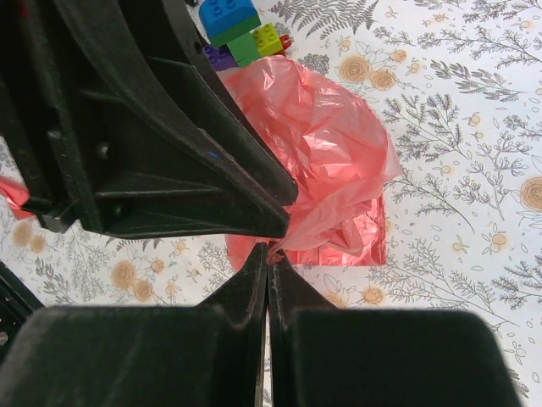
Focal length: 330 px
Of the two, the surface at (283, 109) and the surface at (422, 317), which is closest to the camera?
The surface at (422, 317)
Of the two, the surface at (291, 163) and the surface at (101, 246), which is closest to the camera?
The surface at (291, 163)
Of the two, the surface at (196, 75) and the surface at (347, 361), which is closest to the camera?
The surface at (347, 361)
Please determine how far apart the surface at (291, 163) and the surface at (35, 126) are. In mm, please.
97 mm
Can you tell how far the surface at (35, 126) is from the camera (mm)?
109 mm
